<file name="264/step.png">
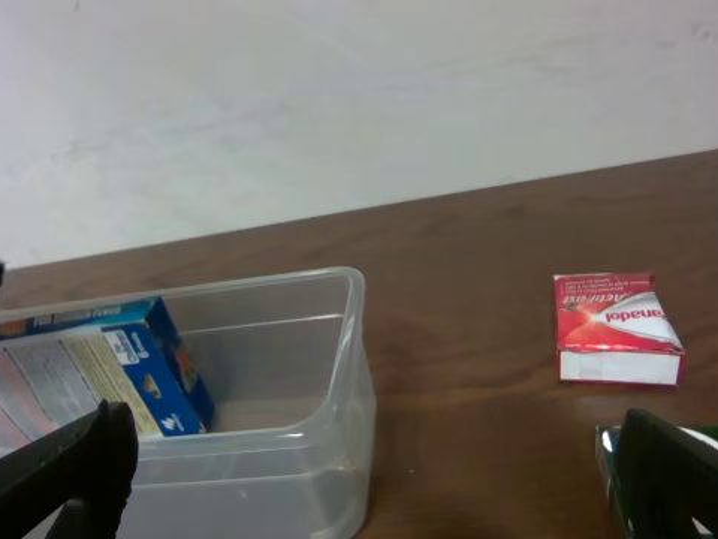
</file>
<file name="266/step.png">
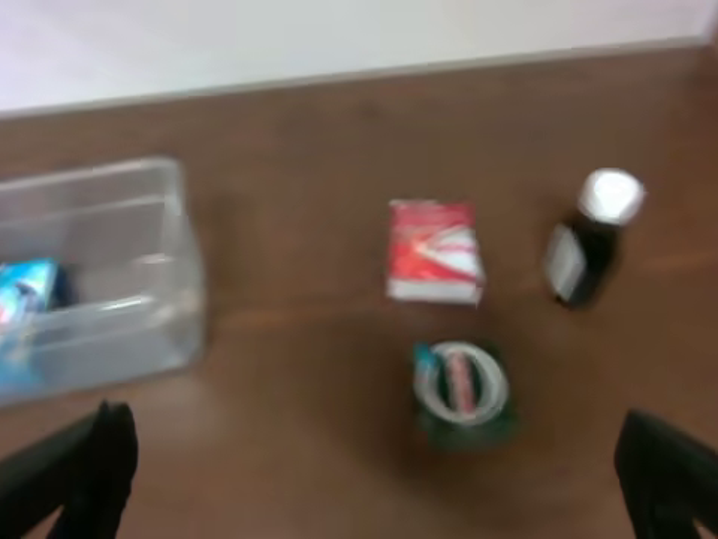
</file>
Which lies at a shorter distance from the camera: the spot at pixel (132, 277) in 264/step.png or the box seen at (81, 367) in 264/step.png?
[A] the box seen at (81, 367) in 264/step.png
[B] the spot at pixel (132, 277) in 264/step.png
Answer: [A] the box seen at (81, 367) in 264/step.png
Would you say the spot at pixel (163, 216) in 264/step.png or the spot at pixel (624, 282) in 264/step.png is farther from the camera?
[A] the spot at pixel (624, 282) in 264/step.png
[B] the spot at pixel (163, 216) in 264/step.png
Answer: [B] the spot at pixel (163, 216) in 264/step.png
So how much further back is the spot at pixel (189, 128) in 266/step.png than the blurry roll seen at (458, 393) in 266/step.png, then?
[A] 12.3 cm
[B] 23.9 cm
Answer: [B] 23.9 cm
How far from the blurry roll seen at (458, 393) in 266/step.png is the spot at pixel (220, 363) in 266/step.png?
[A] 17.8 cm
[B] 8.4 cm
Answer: [A] 17.8 cm
